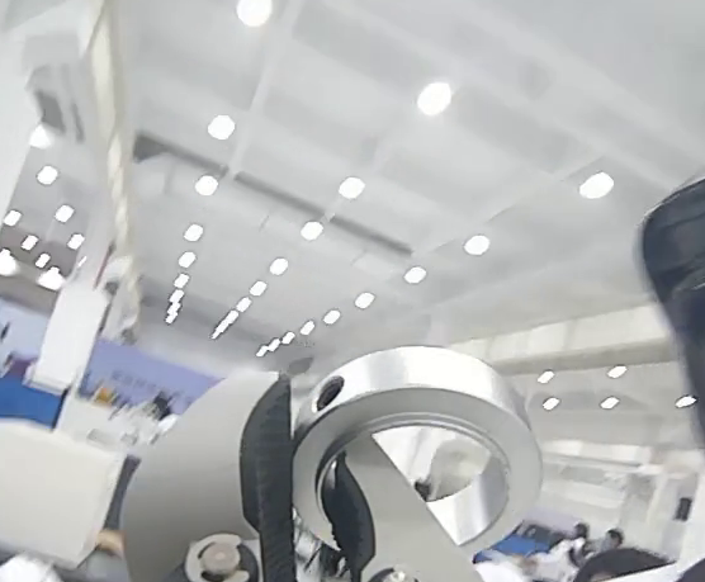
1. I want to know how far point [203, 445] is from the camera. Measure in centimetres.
10 centimetres
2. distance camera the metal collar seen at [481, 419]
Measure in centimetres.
12 centimetres
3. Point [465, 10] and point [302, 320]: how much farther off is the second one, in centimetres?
273 centimetres
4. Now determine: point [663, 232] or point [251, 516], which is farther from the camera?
Point [663, 232]
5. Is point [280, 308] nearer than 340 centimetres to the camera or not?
No
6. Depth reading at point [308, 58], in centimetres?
674 centimetres
